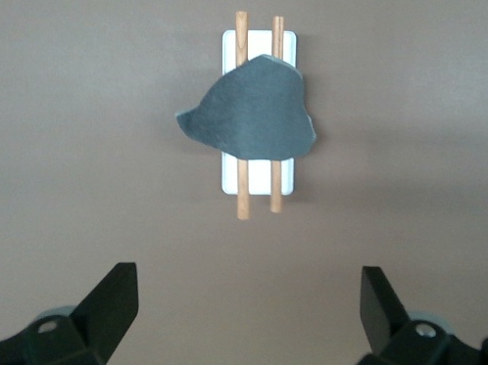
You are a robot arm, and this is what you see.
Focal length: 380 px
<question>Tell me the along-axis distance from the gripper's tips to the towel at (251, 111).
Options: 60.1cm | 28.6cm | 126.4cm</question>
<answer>28.6cm</answer>
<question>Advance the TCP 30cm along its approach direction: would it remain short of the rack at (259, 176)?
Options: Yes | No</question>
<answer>Yes</answer>
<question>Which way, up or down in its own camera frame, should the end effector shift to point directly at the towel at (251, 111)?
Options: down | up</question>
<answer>up</answer>
